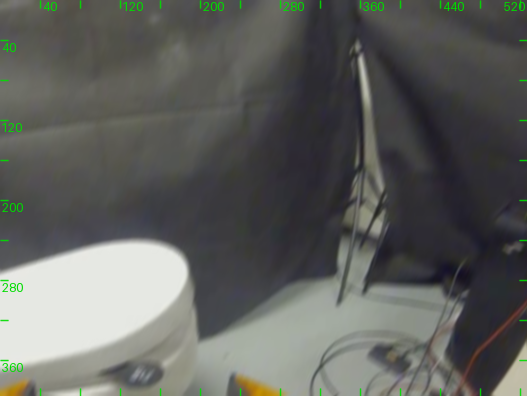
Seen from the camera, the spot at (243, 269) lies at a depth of 1021 millimeters.
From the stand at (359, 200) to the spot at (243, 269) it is 527 millimeters.
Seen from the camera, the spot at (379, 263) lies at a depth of 1350 millimeters.
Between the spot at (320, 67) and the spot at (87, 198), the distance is 752 millimeters.
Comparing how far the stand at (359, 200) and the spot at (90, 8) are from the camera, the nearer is the spot at (90, 8).
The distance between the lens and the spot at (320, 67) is 1004 millimeters.
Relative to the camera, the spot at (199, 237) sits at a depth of 915 millimeters.
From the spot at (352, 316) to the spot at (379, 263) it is 304 millimeters.
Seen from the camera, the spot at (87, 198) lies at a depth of 747 millimeters.
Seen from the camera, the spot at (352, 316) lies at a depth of 1127 millimeters.
